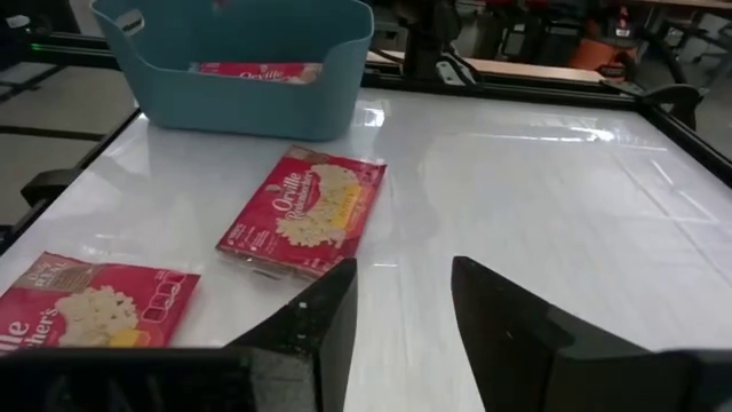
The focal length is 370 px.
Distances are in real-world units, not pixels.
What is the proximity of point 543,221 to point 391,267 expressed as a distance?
16.5cm

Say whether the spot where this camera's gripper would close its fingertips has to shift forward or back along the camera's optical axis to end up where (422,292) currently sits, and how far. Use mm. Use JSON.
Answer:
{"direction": "forward", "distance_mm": 170}

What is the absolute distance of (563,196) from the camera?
38.8cm

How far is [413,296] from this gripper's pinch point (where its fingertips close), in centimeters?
17.5

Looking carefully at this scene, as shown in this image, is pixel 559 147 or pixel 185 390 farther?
pixel 559 147

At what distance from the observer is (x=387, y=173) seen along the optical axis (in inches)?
15.33

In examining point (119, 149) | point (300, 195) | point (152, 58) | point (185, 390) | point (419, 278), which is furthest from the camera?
point (152, 58)

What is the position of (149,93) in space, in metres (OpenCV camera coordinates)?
(-0.222, -0.116, 0.373)

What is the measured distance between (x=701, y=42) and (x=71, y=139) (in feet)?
15.055

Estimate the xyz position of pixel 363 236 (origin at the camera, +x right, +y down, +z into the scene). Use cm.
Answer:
(-0.4, 2.5, 31.8)

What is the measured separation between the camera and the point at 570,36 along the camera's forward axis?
2476mm

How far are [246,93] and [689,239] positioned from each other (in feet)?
1.488

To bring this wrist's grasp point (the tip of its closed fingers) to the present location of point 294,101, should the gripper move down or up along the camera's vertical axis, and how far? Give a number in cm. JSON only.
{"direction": "up", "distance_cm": 12.5}

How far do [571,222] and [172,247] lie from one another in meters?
0.357

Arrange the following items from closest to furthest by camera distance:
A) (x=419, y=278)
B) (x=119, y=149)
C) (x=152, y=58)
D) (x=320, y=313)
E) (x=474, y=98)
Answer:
(x=320, y=313), (x=419, y=278), (x=119, y=149), (x=152, y=58), (x=474, y=98)

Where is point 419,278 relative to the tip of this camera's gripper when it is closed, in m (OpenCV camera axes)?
(0.030, 0.037, 0.180)

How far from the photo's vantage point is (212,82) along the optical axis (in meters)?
0.357

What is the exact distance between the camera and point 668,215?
379mm

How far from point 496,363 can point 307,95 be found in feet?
1.099

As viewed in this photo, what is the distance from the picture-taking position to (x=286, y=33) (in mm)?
489

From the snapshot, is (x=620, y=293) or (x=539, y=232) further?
(x=539, y=232)

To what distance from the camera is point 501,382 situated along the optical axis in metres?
0.075

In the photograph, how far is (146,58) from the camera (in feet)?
1.393

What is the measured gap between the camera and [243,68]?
407mm

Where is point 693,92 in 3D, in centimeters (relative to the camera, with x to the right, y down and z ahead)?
(49.6, -17.6, 55.8)

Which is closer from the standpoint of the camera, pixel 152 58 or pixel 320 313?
pixel 320 313

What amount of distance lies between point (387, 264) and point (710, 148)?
1.589ft
